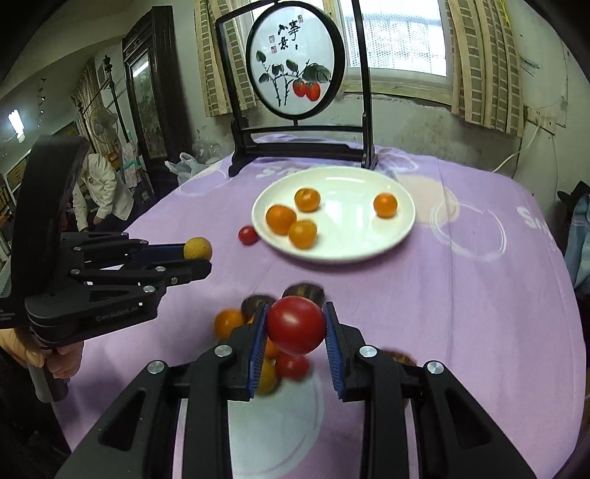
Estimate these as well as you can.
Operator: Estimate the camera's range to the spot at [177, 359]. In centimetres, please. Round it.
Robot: ~22 cm
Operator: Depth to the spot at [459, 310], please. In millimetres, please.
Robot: ~206 mm
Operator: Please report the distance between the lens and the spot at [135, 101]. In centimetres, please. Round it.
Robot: ~115 cm
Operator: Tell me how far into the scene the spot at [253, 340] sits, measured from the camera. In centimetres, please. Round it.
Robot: ~8 cm
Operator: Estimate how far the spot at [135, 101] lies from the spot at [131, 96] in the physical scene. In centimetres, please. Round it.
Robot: ~7 cm
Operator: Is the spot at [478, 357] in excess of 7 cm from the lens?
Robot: Yep
